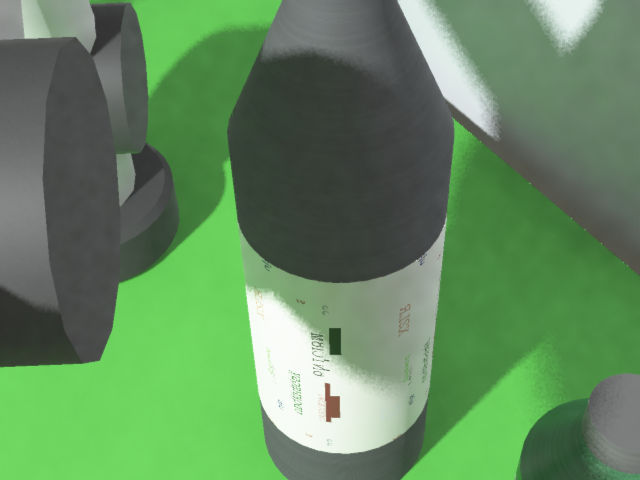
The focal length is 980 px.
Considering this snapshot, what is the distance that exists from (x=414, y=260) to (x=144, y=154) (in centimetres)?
25.5

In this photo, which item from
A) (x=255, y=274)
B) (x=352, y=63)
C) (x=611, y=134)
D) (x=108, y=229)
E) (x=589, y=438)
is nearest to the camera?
(x=108, y=229)

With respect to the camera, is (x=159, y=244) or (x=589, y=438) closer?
(x=589, y=438)

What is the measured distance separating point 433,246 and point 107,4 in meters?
0.22

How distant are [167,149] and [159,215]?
93 millimetres

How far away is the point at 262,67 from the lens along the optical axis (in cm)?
30.1

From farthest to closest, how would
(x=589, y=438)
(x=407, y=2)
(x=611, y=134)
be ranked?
(x=407, y=2), (x=611, y=134), (x=589, y=438)

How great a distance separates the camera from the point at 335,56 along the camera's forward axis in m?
0.28

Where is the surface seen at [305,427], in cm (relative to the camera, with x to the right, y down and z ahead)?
(-0.6, 7.7, 40.1)

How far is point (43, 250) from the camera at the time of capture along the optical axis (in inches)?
7.28

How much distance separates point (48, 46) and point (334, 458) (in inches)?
10.06

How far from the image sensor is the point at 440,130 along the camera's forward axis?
31.2 cm

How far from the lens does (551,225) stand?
55.0 centimetres

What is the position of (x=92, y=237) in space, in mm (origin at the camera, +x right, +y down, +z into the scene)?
(-52, -1, 222)

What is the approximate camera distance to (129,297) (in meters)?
0.52

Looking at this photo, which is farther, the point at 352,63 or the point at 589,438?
the point at 589,438

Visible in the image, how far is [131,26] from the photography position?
47.5cm

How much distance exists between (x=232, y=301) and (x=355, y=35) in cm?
26.0

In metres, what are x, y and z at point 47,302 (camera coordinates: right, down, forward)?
(-0.053, 0.012, 0.190)

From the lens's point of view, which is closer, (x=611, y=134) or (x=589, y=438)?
(x=589, y=438)

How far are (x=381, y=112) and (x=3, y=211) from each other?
137 mm

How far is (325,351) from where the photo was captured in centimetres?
35.8

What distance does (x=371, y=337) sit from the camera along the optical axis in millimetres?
353
